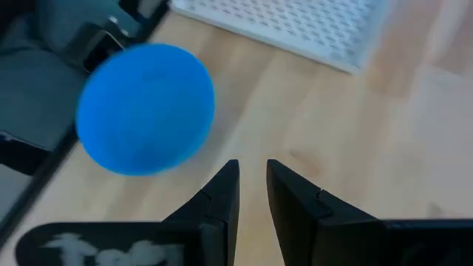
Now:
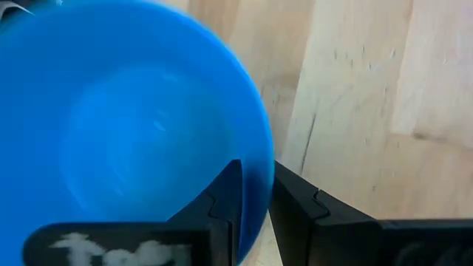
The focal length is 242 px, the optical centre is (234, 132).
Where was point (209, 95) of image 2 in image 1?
[195, 106]
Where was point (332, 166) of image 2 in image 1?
[248, 158]
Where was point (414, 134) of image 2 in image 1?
[290, 151]
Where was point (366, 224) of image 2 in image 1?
on the gripper
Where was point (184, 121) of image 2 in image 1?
[177, 116]
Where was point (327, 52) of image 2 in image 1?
[262, 101]
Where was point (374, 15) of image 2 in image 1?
[288, 90]
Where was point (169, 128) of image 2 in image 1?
[168, 118]
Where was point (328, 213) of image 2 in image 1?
on the gripper
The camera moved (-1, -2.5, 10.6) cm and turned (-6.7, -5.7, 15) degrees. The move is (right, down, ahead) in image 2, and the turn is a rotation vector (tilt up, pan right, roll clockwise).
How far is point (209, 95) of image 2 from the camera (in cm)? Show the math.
Match in image 1: (195, 106)
Lens distortion: small
Without the rotation = (195, 106) rotated by (6.7, 5.7, -15) degrees = (210, 86)
Shift in y = 86 - 95 = -9 px, too small to triangulate
Estimated depth: about 12.2 cm
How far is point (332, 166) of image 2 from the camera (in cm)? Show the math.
Match in image 1: (248, 158)
Lens distortion: small
Without the rotation = (248, 158) rotated by (6.7, 5.7, -15) degrees = (275, 122)
Shift in x = 275 - 332 = -57 px
Pixels from centre = 275 - 234 = 41 px
Depth = (focal length * move right - pixels from centre * move ahead) / shift = (242 * (-1) - 41 * 10.6) / (-57) = (-242 - 434.6) / (-57) = -676.6 / (-57) = 11.9 cm
